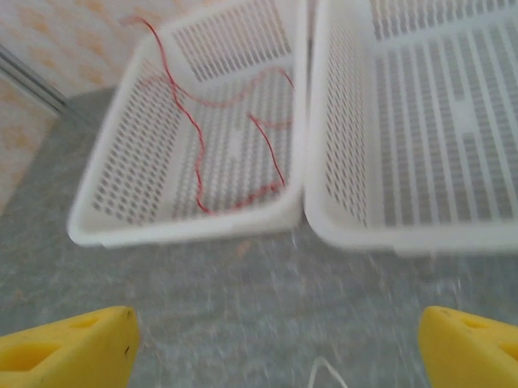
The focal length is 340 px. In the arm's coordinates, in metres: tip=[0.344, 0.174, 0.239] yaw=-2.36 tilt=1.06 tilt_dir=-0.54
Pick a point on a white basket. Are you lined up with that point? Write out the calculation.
White basket: at (138, 191)
Going straight down, the gripper lands at: (388, 374)
Error right in the picture: about -0.265 m
Error up in the picture: about 0.209 m
Picture right, in the arm's axes = (cos(yaw), sin(yaw)) = (cos(-2.36), sin(-2.36)) = (-0.710, -0.704)
Picture up, in the arm's axes = (-sin(yaw), cos(yaw)) = (0.704, -0.710)
Move = error right * picture right + error up * picture up = -0.265 * (-0.710, -0.704) + 0.209 * (0.704, -0.710) = (0.335, 0.038) m
New position = tip + move = (0.344, 0.174) + (0.335, 0.038) = (0.679, 0.212) m
Length of the move = sqrt(0.335^2 + 0.038^2) = 0.337 m
Lined up (within 0.02 m)? 0.337 >= 0.02, so no
